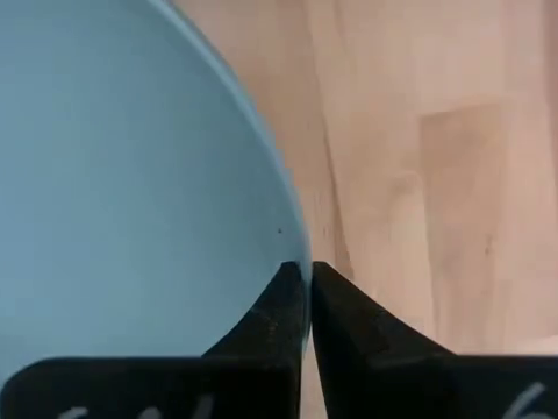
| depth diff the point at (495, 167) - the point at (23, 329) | 4.7 centimetres |
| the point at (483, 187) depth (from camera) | 20.5 centimetres |
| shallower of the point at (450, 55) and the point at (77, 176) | the point at (77, 176) |
